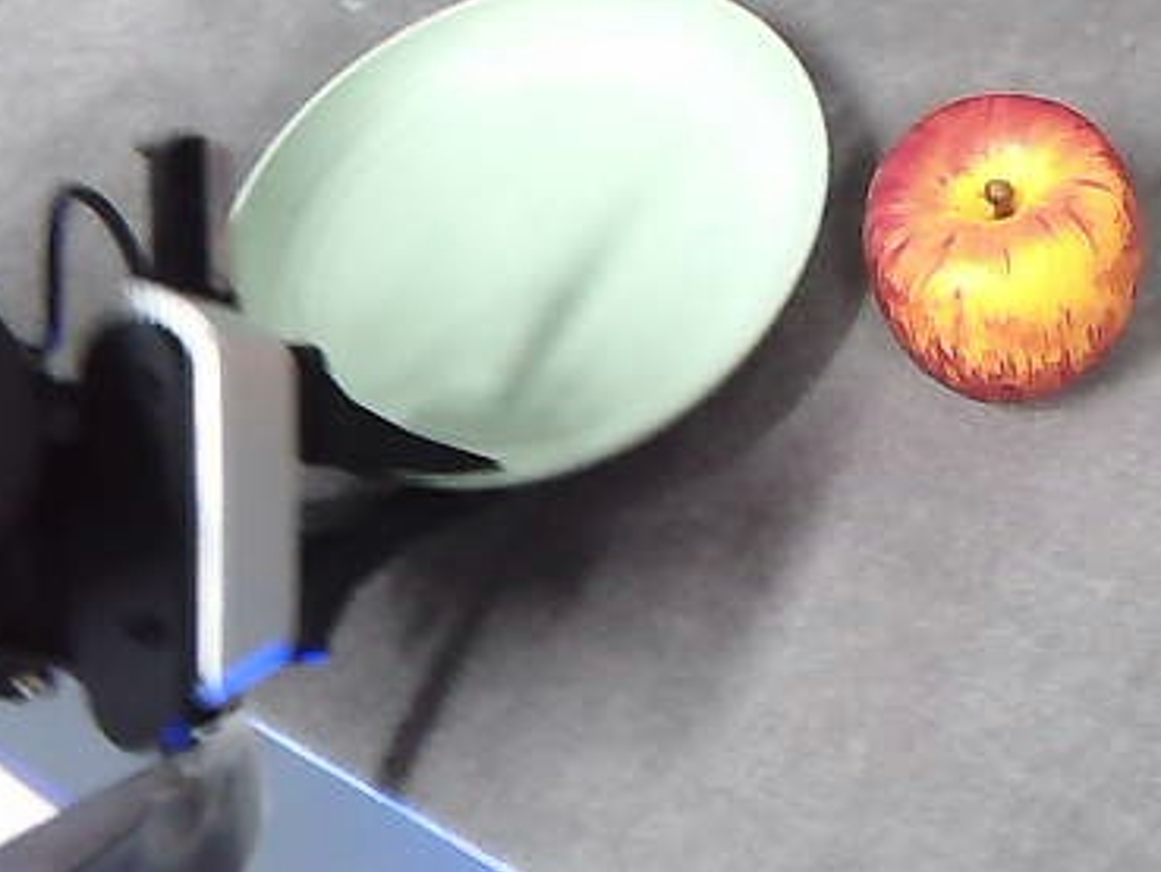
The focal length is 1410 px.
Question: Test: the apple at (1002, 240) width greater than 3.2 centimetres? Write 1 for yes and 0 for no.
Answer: 1

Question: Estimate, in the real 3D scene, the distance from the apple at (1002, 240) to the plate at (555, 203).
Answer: 18.5 centimetres

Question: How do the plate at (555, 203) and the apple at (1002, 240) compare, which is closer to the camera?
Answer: the apple

